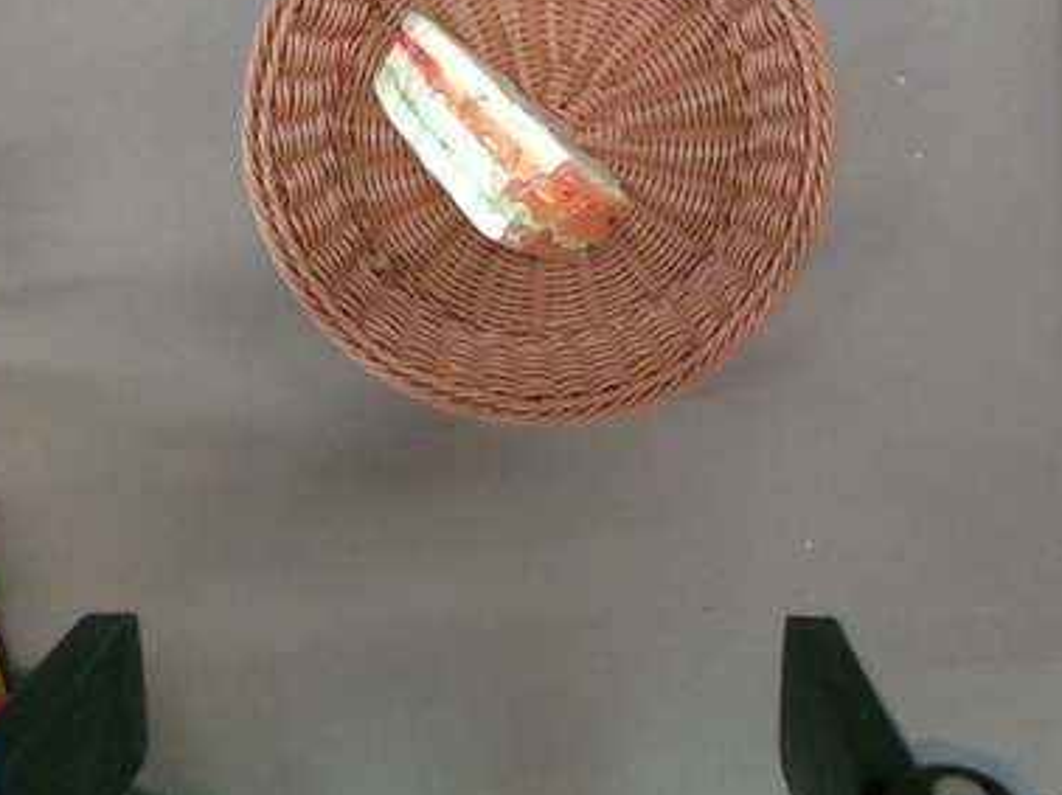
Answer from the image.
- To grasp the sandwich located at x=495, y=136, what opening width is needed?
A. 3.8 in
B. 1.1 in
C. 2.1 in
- C.
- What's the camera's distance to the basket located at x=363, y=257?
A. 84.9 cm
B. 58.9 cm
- B.
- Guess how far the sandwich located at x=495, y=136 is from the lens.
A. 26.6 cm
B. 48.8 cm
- B.
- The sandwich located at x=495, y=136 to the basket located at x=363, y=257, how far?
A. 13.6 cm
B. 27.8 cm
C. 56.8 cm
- A.
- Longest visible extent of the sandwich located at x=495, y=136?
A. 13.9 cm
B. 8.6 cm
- A.
